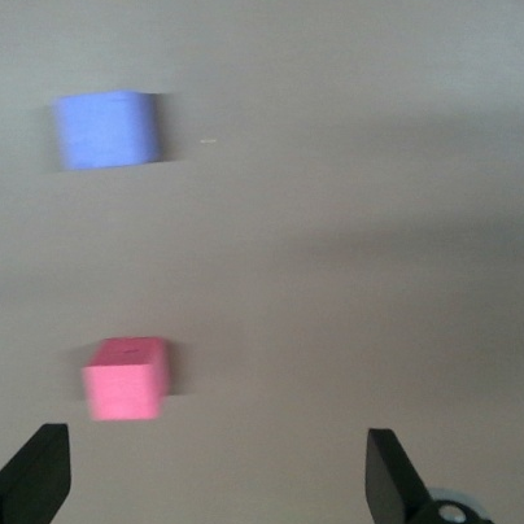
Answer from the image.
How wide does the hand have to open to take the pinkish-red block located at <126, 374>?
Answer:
83mm
